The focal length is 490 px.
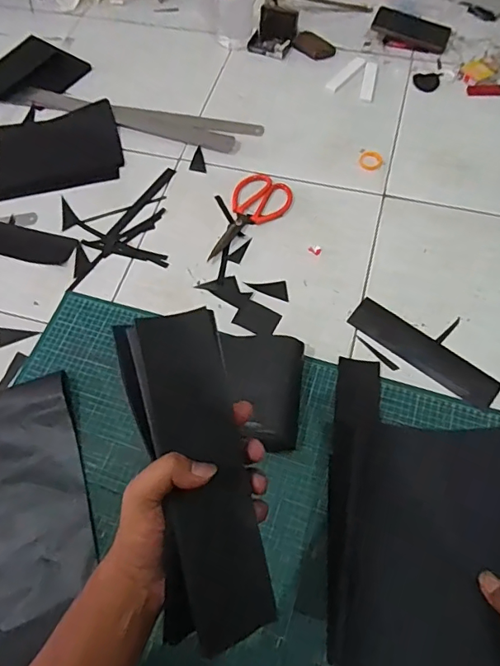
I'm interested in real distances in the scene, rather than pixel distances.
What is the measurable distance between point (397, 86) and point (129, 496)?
3.293 feet

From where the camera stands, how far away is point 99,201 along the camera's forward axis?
919 mm

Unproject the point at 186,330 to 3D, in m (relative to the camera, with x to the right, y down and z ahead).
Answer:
(-0.051, -0.002, 0.397)

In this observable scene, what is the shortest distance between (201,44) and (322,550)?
3.552ft

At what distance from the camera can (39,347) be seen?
78.4cm

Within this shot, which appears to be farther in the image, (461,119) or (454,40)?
(454,40)

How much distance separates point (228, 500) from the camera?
1.171ft

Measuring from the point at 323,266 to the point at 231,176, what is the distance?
0.860 ft

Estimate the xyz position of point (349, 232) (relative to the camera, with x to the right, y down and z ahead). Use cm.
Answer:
(17.4, -17.6, 85.0)

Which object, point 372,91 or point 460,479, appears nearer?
point 460,479

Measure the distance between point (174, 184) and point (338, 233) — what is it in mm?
330

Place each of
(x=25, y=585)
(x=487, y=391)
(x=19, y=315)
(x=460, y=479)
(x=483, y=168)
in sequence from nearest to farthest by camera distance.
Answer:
(x=460, y=479) < (x=25, y=585) < (x=487, y=391) < (x=19, y=315) < (x=483, y=168)

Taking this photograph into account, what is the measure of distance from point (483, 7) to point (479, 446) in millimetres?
1116

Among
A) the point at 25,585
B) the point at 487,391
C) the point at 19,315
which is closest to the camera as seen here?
the point at 25,585

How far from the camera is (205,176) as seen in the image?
0.931 meters

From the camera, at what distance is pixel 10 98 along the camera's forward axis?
3.463ft

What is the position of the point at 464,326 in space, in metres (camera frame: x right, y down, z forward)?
(0.337, -0.010, 0.766)

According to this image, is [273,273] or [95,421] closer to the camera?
[95,421]

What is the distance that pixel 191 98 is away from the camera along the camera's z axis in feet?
3.419

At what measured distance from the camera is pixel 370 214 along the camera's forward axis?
2.835 feet

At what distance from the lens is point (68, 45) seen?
111.4 centimetres

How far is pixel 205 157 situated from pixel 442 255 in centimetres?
48.2

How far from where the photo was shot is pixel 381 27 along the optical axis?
3.577ft
